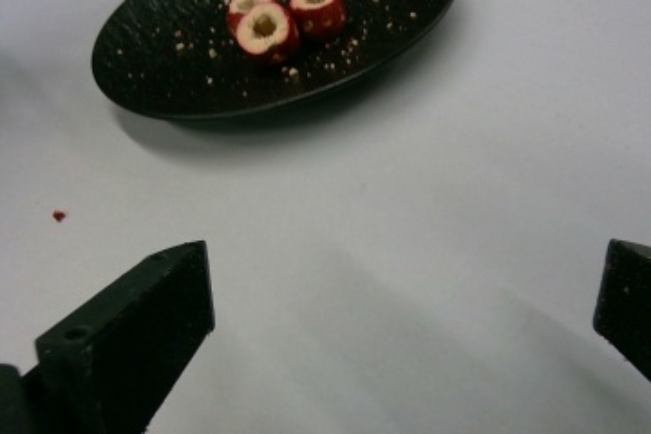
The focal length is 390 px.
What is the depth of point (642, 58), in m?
0.175
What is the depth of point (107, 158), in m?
0.198
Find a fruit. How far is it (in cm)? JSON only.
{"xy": [315, 22], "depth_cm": 19.6}
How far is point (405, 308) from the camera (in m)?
0.127
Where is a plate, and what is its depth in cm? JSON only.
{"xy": [174, 73], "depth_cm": 20.9}
